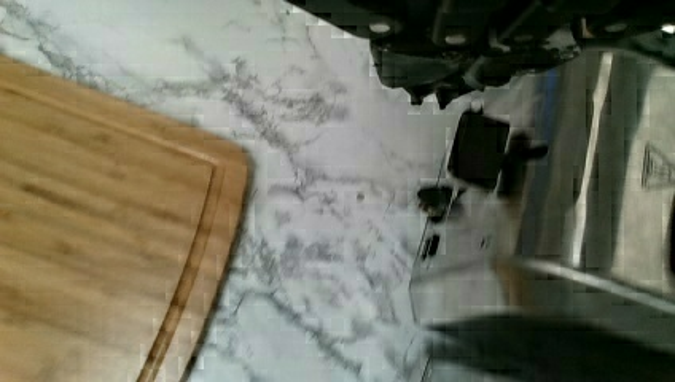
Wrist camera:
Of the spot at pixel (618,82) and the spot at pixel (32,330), the spot at pixel (32,330) is lower.
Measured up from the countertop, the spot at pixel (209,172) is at 1.9 cm.
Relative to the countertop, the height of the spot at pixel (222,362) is 0.0 cm.
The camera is 37.5 cm above the countertop.
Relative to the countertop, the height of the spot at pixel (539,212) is 16.9 cm.
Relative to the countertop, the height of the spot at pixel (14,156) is 1.9 cm.
